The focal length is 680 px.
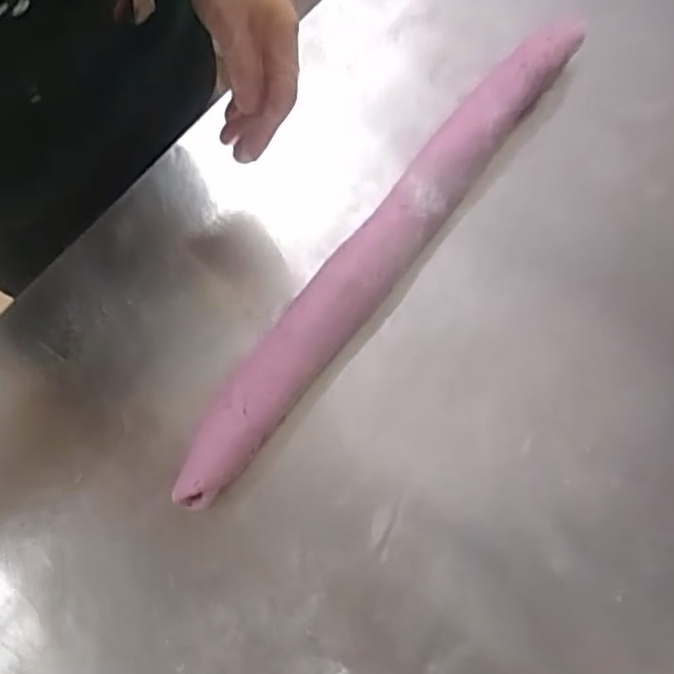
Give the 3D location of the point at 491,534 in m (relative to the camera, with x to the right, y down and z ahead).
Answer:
(0.107, 0.149, 0.522)

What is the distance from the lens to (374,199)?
0.61 meters

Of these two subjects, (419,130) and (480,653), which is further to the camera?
(419,130)

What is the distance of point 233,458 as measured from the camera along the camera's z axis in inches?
18.66

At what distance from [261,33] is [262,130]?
0.192 feet

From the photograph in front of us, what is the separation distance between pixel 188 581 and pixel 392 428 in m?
0.20

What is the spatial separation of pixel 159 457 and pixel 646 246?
0.46 metres

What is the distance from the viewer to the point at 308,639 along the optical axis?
0.48 m

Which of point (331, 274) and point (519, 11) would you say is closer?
point (331, 274)

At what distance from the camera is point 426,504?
0.52m

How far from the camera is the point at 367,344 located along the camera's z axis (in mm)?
566

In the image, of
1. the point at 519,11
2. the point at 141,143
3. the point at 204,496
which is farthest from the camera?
the point at 519,11

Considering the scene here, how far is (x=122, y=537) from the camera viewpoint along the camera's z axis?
47.2 cm

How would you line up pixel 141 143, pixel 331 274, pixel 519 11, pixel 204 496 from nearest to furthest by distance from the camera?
pixel 204 496
pixel 331 274
pixel 141 143
pixel 519 11

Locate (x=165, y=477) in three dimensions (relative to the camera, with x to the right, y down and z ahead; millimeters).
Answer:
(-134, 109, 497)

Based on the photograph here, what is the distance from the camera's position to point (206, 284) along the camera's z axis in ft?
1.86

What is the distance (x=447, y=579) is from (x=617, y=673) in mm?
128

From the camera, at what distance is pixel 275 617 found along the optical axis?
476mm

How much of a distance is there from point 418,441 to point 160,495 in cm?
20.2

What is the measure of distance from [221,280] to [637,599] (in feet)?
1.28

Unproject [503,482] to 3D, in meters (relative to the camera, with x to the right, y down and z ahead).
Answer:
(0.118, 0.114, 0.543)

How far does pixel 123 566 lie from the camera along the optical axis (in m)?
0.46
